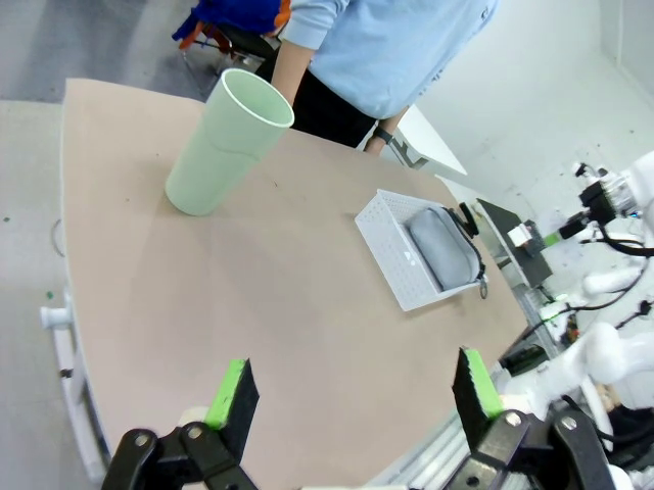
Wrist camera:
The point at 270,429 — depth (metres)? 0.331 metres
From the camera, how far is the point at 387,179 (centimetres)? 87.9 centimetres
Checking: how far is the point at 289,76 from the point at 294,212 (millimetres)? 338 millimetres
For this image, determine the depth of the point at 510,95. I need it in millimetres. 2909 millimetres
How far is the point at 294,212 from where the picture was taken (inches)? 22.1 inches
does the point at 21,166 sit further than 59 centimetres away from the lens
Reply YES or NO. YES
